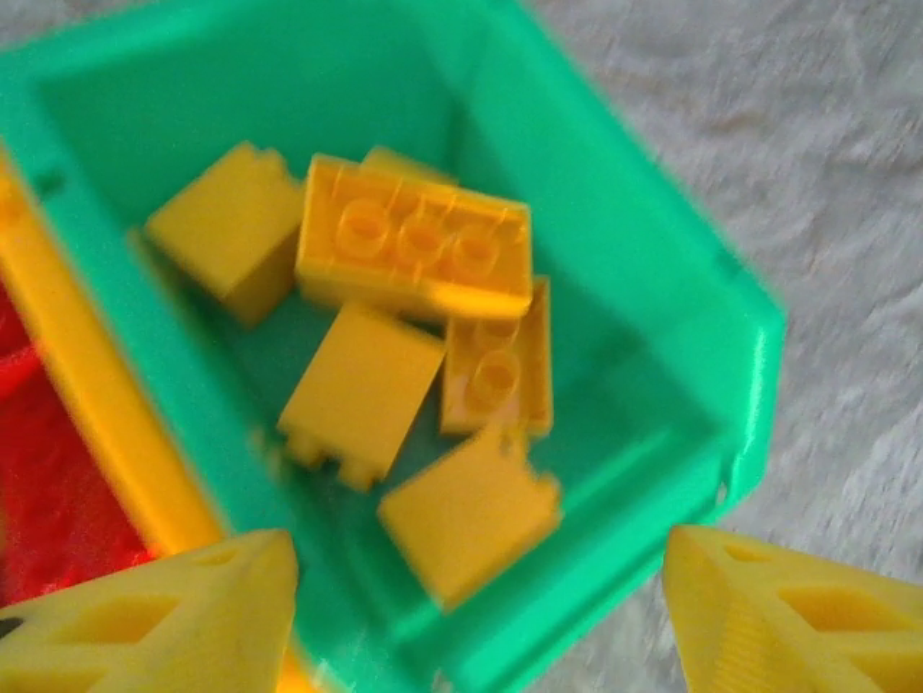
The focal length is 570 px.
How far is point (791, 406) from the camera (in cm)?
20.6
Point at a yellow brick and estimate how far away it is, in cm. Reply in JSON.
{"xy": [228, 230], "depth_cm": 16.0}
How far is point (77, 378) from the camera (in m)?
0.10
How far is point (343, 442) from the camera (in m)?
0.15
